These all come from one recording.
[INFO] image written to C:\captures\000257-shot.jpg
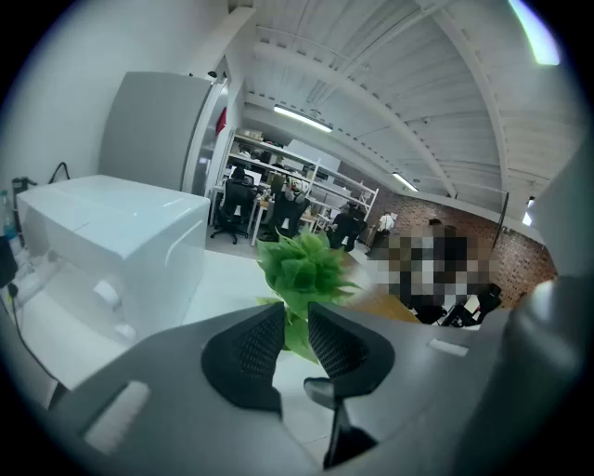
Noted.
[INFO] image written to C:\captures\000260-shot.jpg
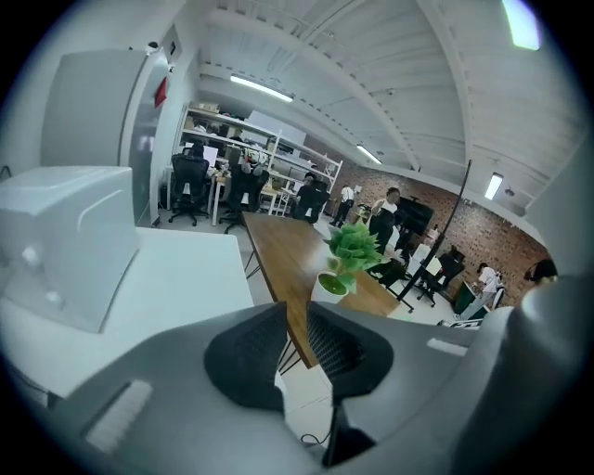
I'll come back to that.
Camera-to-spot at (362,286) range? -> 0.62 meters.
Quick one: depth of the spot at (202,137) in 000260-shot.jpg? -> 2.29 meters.
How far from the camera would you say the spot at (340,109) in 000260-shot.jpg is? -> 2.44 meters.
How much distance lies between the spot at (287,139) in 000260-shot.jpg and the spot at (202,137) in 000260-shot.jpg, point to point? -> 1.88 meters.
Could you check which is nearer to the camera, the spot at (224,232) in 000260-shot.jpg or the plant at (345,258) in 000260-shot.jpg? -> The plant at (345,258) in 000260-shot.jpg.
